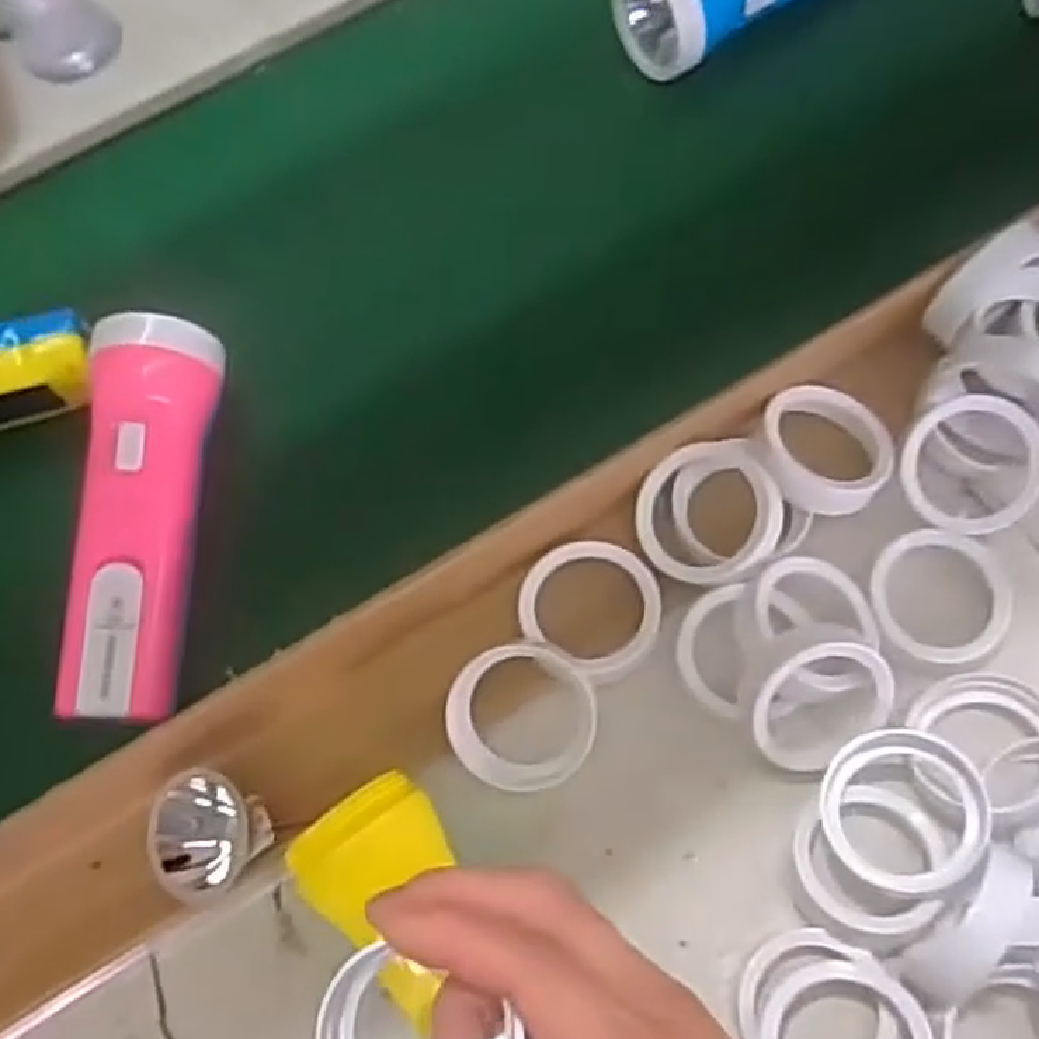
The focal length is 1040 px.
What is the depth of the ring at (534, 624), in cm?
39.4
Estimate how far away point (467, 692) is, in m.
0.374
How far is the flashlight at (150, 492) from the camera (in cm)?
41.4
